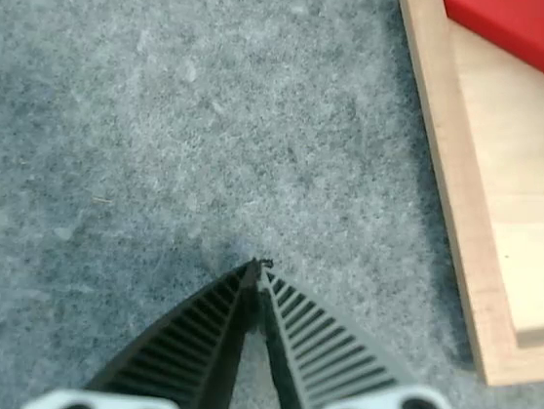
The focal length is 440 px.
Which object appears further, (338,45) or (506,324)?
(338,45)

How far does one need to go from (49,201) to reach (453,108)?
13.0cm

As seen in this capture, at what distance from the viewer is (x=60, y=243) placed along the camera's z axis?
5.75 inches

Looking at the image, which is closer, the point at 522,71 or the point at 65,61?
the point at 522,71

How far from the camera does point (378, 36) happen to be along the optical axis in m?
0.137

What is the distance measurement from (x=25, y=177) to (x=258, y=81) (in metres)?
0.085

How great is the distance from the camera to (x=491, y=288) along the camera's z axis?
118 mm

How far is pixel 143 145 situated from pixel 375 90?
0.076m

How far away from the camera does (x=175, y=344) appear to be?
9.0cm

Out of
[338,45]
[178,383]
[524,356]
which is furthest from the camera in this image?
[338,45]

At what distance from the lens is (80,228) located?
0.478 ft

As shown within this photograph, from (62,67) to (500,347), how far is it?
161mm

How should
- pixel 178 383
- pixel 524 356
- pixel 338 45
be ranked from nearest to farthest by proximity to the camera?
pixel 178 383 → pixel 524 356 → pixel 338 45

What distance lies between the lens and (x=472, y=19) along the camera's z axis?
5.03 inches

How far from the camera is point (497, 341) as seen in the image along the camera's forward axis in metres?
0.116

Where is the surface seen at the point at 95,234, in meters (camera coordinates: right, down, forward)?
(-0.058, 0.010, 0.145)

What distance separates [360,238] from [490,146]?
0.045 m

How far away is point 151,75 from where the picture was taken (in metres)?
0.147

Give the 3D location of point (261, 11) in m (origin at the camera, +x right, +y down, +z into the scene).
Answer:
(-0.003, -0.062, 0.144)

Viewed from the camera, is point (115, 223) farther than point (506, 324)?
Yes

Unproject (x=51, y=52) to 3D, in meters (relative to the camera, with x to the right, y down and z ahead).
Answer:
(-0.076, -0.052, 0.154)

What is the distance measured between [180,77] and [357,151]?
0.205ft

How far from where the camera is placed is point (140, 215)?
143 mm
